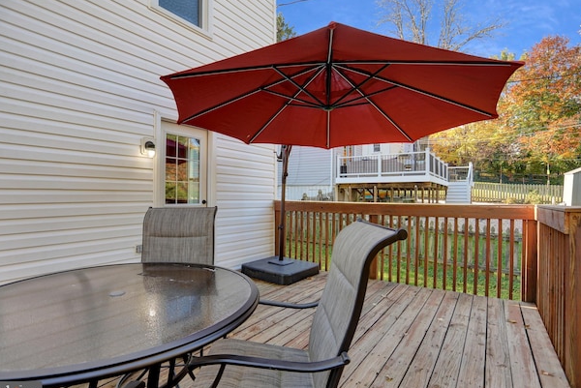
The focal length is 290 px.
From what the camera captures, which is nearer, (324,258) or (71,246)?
(71,246)

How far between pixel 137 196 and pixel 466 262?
4008mm

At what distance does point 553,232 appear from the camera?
2376 mm

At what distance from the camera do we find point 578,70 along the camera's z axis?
40.1ft

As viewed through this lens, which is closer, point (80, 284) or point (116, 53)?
point (80, 284)

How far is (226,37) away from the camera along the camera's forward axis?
4361mm

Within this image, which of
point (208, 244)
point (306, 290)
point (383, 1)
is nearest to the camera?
point (208, 244)

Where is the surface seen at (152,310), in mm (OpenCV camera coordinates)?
(-578, 486, 1198)

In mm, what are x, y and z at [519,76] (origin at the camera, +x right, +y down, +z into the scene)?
(10356, -5298, 13450)

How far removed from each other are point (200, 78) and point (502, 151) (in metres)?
20.1

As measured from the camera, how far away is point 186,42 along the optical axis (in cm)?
380

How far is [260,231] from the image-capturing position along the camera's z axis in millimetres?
4937

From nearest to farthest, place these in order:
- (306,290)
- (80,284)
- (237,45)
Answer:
(80,284) → (306,290) → (237,45)

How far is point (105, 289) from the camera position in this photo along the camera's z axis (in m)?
1.43

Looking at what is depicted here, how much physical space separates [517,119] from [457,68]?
54.0 ft

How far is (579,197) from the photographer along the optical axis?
5.20 metres

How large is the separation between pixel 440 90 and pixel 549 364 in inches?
82.1

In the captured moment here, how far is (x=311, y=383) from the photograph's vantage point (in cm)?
126

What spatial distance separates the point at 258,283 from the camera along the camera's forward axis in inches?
159

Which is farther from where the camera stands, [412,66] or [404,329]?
[404,329]

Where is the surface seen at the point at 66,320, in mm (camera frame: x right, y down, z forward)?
(-846, 479, 1073)

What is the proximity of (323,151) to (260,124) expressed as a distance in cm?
956

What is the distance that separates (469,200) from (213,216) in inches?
612
